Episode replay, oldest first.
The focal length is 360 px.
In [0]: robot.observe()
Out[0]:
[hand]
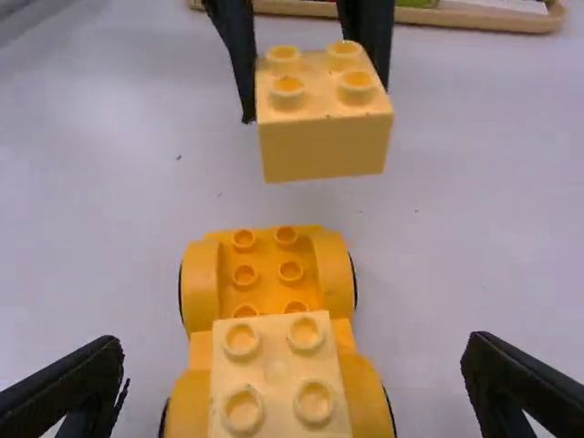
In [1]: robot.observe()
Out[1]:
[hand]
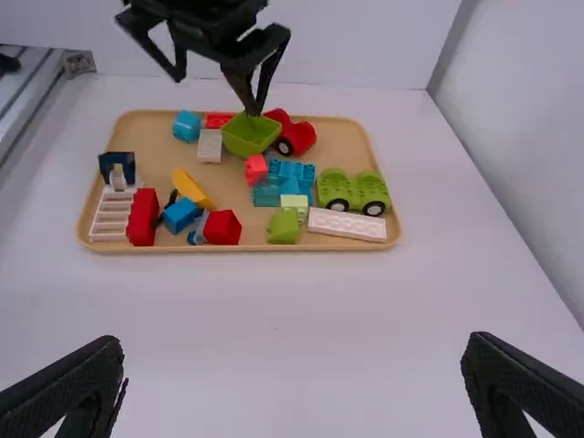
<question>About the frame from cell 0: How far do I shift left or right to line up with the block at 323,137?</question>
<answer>0.6 cm to the right, roughly.</answer>
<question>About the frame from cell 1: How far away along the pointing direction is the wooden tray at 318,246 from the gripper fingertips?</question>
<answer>29.2 cm from the fingertips.</answer>
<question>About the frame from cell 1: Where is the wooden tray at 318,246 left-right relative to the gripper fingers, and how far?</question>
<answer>Something like 2.8 cm to the right.</answer>
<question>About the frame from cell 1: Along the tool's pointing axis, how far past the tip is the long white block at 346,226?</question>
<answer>About 31.8 cm along the axis.</answer>
